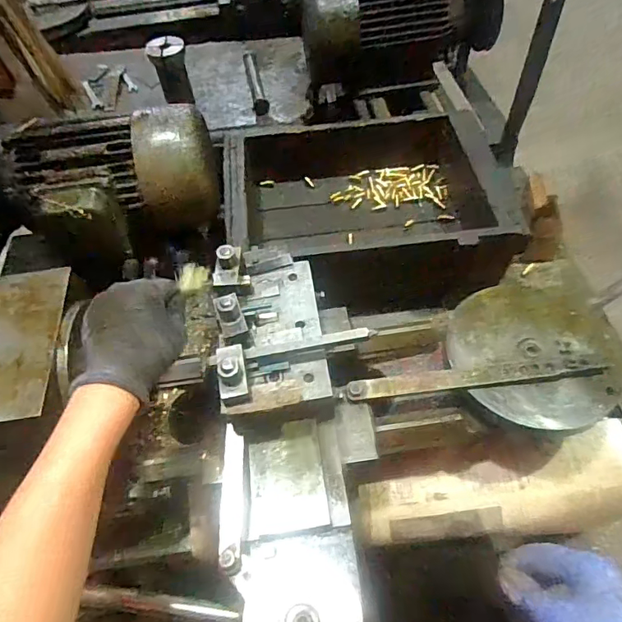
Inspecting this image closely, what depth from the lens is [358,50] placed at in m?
0.898

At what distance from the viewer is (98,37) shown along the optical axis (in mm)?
1151

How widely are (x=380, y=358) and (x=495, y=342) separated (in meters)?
0.137

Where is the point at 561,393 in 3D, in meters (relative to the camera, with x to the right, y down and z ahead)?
(0.264, 0.087, 0.514)

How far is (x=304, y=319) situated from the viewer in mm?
531

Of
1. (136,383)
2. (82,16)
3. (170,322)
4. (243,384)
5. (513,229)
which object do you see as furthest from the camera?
(82,16)

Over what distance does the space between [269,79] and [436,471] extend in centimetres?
80.4

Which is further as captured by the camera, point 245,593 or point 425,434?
point 425,434

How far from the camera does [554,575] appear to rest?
401 millimetres

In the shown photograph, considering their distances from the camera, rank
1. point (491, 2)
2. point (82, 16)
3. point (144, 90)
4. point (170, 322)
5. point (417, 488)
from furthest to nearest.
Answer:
point (82, 16) > point (144, 90) > point (491, 2) > point (417, 488) > point (170, 322)

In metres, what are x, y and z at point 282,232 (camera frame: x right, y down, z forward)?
(-0.050, -0.136, 0.847)

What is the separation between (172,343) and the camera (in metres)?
0.397

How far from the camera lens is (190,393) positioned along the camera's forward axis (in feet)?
1.984

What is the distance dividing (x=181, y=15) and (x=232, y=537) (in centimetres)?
122.9

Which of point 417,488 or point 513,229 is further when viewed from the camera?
point 513,229

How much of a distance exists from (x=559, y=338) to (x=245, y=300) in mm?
362

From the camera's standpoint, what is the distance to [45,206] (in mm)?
596

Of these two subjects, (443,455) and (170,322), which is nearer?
(170,322)

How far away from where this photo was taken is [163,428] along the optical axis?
567mm

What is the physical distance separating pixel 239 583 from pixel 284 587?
0.129 feet

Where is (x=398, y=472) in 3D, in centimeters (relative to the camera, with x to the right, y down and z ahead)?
(10.7, 19.8, 59.2)

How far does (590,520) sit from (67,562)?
22.15 inches

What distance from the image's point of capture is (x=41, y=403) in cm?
37.7
